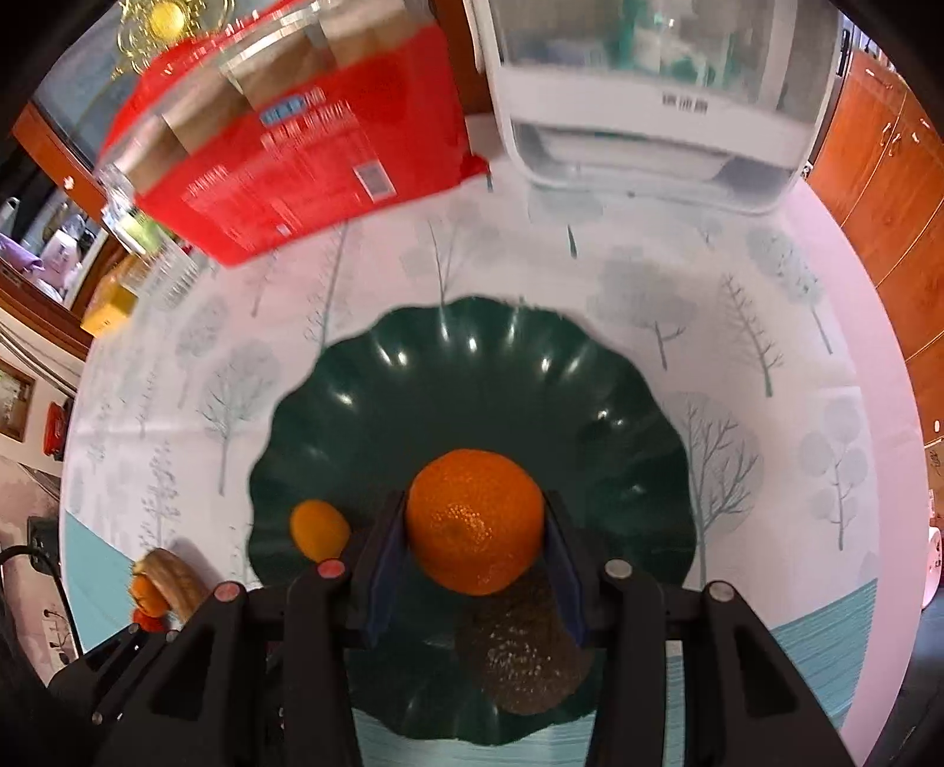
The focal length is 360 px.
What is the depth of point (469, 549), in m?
0.093
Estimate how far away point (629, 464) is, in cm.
16.2
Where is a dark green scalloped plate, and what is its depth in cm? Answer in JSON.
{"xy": [483, 374], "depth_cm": 19.6}
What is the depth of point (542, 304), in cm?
21.8
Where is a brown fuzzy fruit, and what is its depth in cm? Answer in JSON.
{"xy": [513, 640], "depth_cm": 11.3}
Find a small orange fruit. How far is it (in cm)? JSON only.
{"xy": [473, 504], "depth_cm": 9.6}
